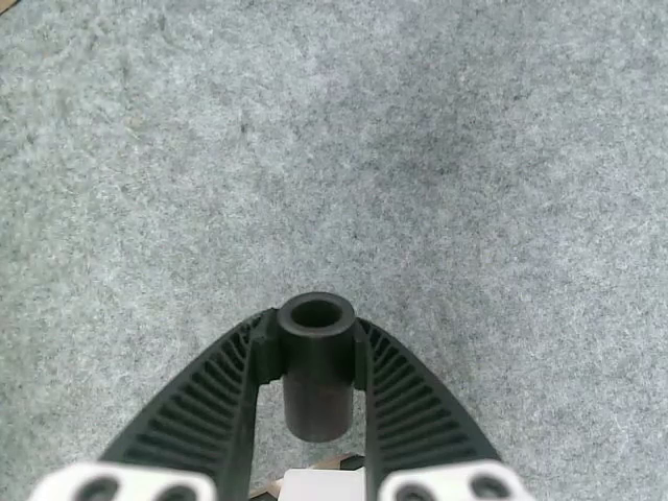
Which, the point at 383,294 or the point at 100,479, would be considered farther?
the point at 383,294

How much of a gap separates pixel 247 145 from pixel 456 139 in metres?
0.11

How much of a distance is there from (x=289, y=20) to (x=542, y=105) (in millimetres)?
143

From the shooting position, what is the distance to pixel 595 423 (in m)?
0.25

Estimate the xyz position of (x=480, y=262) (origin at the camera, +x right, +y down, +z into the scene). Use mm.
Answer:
(73, 6, 251)

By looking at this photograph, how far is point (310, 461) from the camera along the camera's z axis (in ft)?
0.81

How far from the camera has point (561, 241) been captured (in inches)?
9.87

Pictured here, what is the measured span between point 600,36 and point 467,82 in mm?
77

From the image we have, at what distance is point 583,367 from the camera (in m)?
0.25

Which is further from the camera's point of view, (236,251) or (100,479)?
(236,251)

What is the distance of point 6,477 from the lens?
0.811ft

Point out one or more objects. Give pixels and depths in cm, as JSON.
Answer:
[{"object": "sleeve", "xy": [315, 391], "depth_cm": 13.1}]

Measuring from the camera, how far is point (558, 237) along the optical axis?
0.25 meters

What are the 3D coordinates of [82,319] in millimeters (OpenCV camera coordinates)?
(-138, 36, 250)

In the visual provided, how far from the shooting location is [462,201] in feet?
0.82

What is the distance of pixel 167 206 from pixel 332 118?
100 mm

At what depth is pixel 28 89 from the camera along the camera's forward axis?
25.3cm
